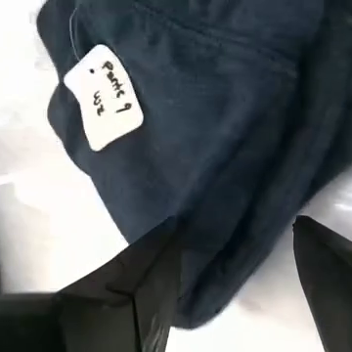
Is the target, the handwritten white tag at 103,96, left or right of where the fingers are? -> Pretty sure it's left.
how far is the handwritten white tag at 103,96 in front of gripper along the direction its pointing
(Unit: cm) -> 7.4 centimetres more.
